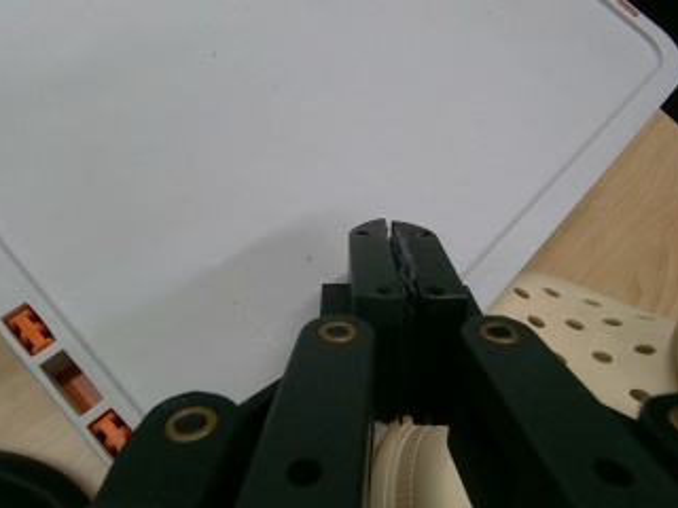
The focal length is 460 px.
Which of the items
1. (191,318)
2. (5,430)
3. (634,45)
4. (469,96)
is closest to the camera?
(191,318)

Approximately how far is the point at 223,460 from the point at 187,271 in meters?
0.059

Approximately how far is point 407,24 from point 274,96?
0.059 meters

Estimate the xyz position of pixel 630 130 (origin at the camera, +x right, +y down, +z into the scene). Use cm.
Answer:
(10.0, -4.3, 15.6)

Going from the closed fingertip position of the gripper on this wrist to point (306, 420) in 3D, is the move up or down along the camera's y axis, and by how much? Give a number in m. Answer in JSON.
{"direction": "down", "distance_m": 0.018}

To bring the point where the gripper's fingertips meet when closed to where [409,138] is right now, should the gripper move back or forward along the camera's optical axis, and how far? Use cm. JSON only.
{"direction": "forward", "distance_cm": 2.4}

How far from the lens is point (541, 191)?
0.448ft

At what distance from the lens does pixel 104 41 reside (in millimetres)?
124

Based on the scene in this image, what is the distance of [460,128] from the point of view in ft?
0.463

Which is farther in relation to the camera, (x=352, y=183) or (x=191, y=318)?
(x=352, y=183)

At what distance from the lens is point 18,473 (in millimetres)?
201

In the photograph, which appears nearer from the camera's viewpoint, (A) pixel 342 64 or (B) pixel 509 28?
(A) pixel 342 64

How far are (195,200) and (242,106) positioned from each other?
0.105 feet

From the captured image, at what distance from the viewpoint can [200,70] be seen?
12.7cm

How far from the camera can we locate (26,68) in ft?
0.376

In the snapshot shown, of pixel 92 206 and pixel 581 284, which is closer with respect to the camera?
pixel 92 206

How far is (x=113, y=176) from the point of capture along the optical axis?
0.356 ft

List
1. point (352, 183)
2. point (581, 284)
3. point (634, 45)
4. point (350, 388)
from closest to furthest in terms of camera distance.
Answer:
point (350, 388) → point (352, 183) → point (634, 45) → point (581, 284)

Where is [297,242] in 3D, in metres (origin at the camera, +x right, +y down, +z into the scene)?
(-0.010, -0.003, 0.113)

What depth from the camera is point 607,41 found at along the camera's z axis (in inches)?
7.02

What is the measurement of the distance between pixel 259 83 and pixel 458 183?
6.4 centimetres

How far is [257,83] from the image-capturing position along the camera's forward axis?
5.14 inches

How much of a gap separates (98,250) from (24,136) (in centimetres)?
3.5

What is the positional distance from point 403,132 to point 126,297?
0.286 ft

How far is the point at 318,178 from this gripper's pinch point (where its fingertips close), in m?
0.029

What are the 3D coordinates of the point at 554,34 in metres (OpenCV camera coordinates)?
(0.082, -0.083, 0.172)

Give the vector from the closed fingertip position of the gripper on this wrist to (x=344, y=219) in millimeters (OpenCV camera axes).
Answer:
(-10, -11, 8)
